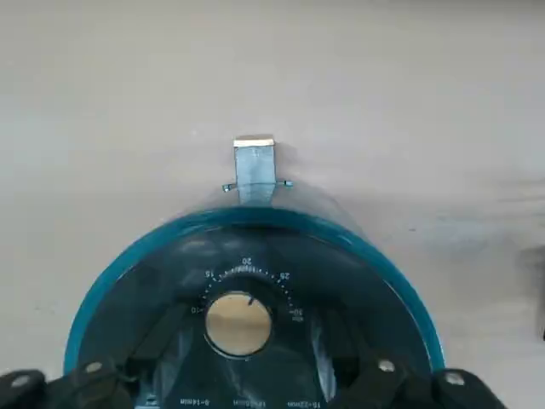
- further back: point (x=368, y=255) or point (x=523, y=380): point (x=523, y=380)
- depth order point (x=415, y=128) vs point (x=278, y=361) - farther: point (x=415, y=128)
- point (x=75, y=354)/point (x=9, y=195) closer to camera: point (x=75, y=354)
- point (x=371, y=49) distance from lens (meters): 0.400
